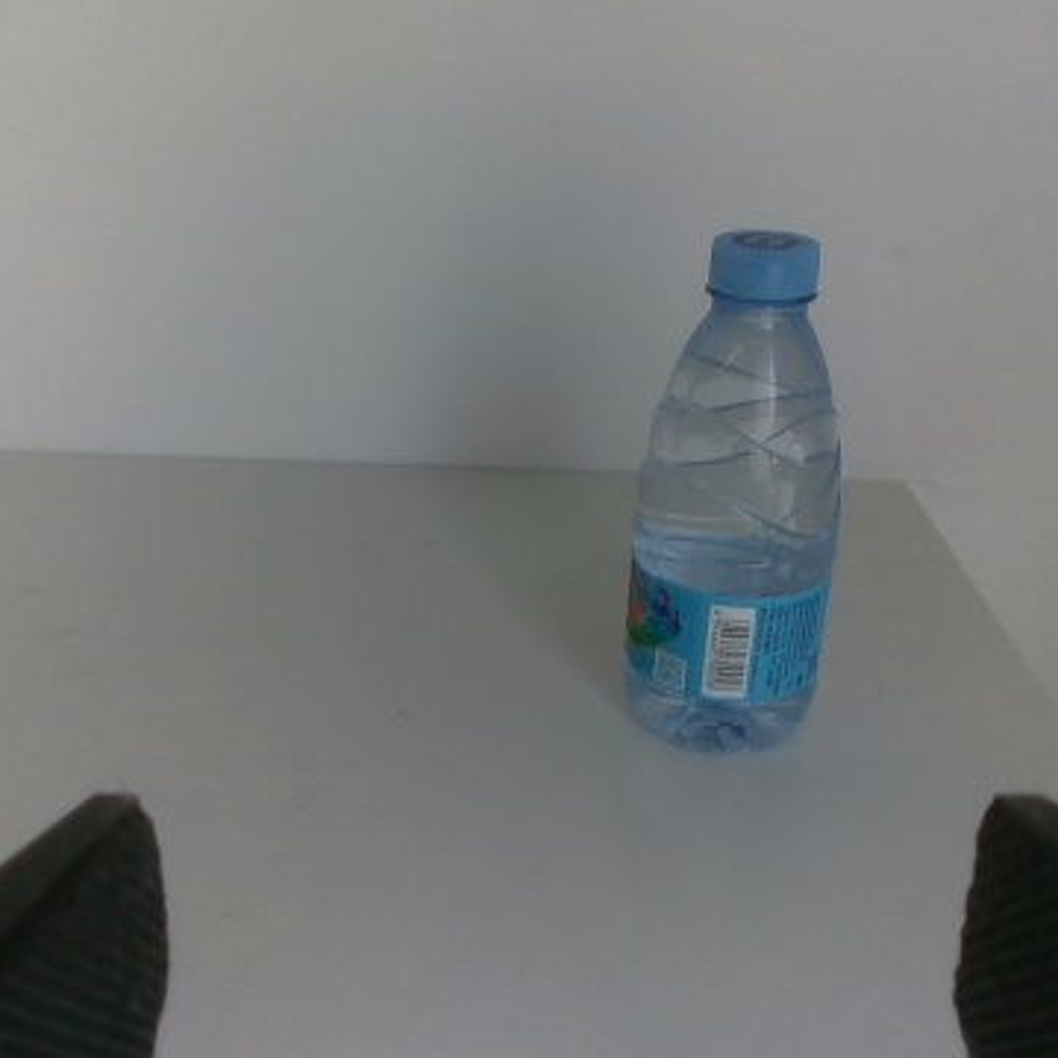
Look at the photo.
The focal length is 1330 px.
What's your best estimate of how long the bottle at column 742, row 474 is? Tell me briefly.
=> About 16.8 centimetres.
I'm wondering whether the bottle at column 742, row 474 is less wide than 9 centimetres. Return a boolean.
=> true
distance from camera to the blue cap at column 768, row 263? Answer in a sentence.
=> The camera is 38.3 centimetres from the blue cap at column 768, row 263.
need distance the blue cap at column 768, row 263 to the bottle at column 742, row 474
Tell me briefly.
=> About 6.4 centimetres.
